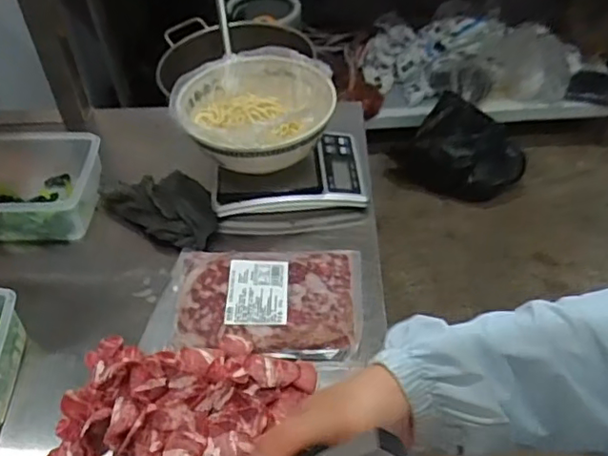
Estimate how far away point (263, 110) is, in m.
0.724
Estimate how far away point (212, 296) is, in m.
0.681
